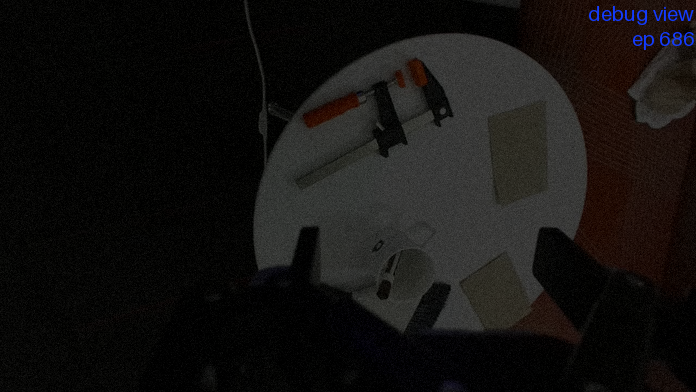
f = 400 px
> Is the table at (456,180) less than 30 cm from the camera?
No
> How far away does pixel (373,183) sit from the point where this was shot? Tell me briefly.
Measured from the camera, pixel (373,183) is 62.3 cm away.
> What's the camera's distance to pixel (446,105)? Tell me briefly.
Pixel (446,105) is at a depth of 58.7 cm.
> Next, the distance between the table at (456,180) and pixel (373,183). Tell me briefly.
The vector from the table at (456,180) to pixel (373,183) has a length of 14.4 cm.
